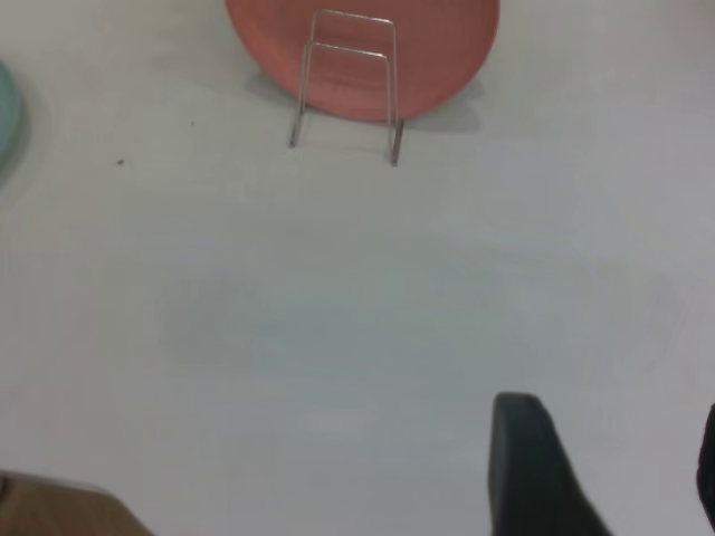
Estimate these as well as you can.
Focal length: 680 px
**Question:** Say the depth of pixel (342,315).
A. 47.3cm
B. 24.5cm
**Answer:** A.

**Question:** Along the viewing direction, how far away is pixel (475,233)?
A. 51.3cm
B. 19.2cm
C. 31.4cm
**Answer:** A.

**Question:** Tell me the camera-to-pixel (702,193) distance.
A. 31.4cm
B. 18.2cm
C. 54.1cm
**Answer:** C.

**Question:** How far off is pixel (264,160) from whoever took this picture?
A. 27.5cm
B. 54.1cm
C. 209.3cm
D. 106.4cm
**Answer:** B.

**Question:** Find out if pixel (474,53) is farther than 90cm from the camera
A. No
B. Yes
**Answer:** A.

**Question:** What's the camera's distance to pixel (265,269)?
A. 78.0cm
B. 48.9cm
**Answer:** B.

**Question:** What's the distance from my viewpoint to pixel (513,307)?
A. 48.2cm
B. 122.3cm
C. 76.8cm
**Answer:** A.

